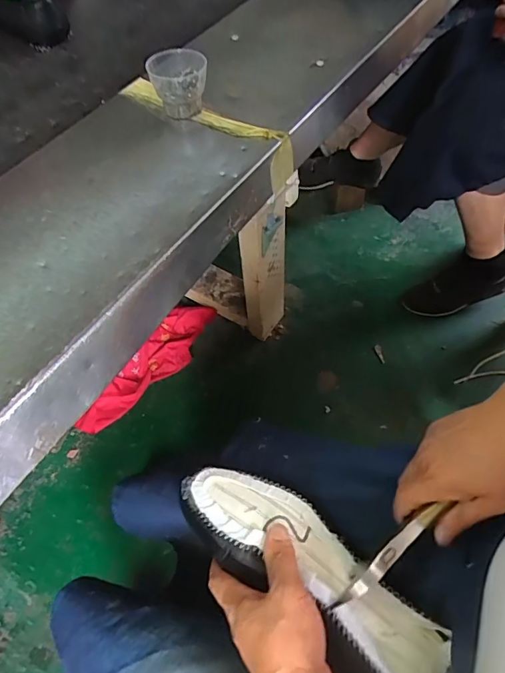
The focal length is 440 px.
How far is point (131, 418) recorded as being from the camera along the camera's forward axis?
1.075 meters

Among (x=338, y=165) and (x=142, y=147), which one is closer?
(x=142, y=147)

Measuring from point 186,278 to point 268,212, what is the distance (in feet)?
1.378

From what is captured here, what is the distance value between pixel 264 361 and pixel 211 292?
0.721 ft

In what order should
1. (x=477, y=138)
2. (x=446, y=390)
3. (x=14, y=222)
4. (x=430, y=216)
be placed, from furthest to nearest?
1. (x=430, y=216)
2. (x=446, y=390)
3. (x=477, y=138)
4. (x=14, y=222)

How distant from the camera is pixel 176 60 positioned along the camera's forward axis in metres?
0.494

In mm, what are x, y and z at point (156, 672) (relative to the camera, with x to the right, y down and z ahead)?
(-83, 289, 382)

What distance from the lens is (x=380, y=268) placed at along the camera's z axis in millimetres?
1241

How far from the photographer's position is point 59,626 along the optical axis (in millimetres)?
448

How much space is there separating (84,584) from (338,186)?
3.802ft

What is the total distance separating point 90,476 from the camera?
3.296 feet

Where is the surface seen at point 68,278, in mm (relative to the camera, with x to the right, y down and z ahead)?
(-164, -51, 395)

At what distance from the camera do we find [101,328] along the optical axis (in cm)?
36.1

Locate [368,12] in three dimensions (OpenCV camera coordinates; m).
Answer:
(0.187, -0.524, 0.717)

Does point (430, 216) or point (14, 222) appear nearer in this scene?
point (14, 222)

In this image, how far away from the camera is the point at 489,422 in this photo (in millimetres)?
351

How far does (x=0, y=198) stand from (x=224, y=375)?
2.323 feet

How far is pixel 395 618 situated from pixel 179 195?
0.416 metres

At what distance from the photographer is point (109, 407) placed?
3.508ft

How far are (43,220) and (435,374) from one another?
909 mm

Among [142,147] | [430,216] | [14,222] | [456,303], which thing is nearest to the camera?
[14,222]

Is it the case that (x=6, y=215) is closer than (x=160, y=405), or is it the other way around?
(x=6, y=215)

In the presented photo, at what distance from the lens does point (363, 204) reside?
1.350m
